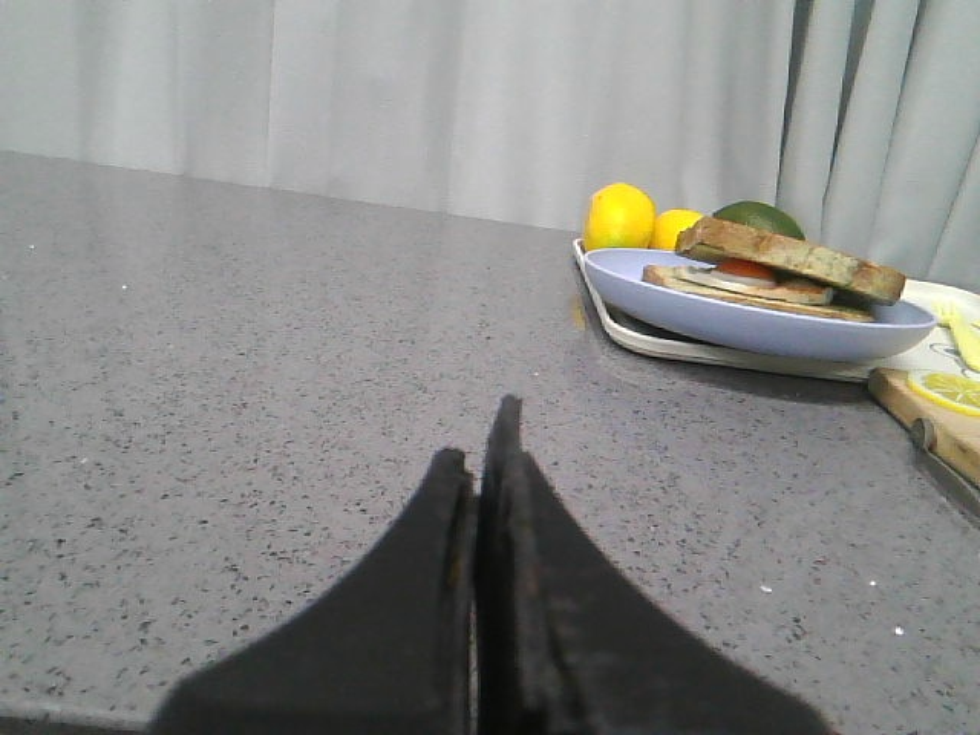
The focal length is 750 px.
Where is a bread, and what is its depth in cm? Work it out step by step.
Pixel: (712, 241)
Edge pixels: (682, 233), (902, 285)
Size in pixels = sqrt((902 - 682)^2 + (285 - 233)^2) = 226 px
Real size ≈ 13.8 cm
Distance = focal length * real size / size in pixels = 750 * 13.8 / 226 = 45.8 cm
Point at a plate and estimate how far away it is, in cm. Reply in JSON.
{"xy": [720, 322], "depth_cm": 41.9}
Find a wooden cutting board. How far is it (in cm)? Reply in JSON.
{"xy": [957, 432], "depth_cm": 37.9}
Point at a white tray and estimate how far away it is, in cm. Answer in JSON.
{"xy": [934, 352], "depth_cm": 54.7}
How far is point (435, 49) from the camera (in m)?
0.726
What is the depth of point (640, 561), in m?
0.272
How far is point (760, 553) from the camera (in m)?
0.287
